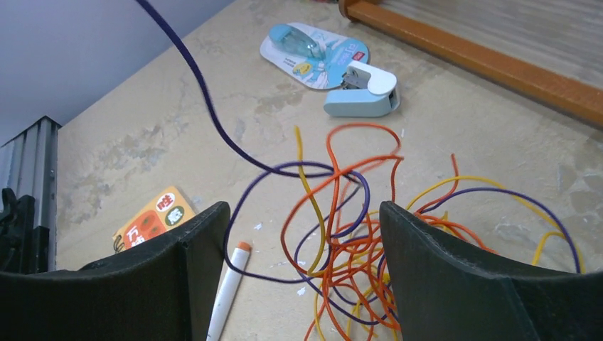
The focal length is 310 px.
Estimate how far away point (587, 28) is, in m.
0.257
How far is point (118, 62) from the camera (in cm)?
54.5
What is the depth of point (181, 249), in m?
0.092
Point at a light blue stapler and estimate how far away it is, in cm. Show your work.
Position in the image: (367, 99)
Edges: (357, 116), (374, 66)
Size in pixels = √((374 - 357)² + (116 - 66)²) = 53 px
Physical size ≈ 4.8 cm
Distance = focal length × physical size / size in pixels = 310 × 4.8 / 53 = 28.1 cm
